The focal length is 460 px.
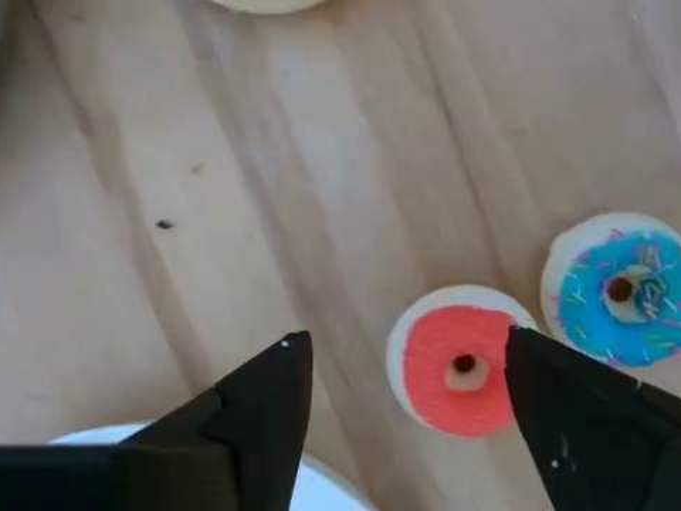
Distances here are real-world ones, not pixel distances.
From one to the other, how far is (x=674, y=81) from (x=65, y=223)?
21.3cm

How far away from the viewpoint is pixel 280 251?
161 millimetres

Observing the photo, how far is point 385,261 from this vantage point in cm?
15.8

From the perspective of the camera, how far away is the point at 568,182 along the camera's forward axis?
14.9 centimetres

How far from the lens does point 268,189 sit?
0.525 feet

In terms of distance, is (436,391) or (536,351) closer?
(536,351)

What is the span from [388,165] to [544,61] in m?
0.061

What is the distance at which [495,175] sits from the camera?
0.151 meters

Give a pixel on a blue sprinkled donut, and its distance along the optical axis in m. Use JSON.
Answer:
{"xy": [626, 293], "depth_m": 0.138}

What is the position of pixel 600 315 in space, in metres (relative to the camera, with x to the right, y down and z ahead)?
(0.080, 0.019, 0.137)

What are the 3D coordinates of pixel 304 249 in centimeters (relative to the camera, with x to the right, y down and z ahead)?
(-1.2, -0.2, 16.0)

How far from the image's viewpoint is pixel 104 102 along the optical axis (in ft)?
0.537

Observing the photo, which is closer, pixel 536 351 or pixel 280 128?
pixel 536 351

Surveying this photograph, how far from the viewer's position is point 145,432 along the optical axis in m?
0.062

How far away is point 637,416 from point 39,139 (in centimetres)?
19.3

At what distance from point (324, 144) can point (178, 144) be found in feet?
0.167

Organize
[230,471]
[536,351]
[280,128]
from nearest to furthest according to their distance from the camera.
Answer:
1. [230,471]
2. [536,351]
3. [280,128]

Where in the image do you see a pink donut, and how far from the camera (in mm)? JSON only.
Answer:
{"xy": [458, 378], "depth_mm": 143}

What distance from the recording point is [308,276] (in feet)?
0.528
